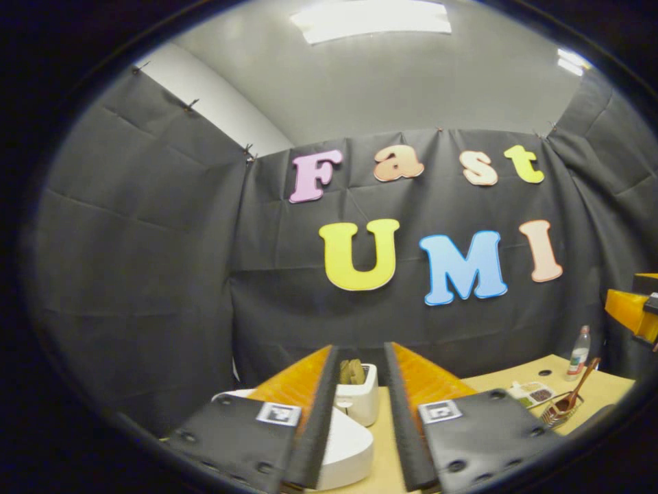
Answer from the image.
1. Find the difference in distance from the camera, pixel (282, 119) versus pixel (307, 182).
132 centimeters
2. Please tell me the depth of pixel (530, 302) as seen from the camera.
55 centimeters
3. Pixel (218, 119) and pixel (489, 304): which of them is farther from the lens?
Pixel (218, 119)
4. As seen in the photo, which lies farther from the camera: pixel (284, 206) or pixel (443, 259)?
Pixel (284, 206)
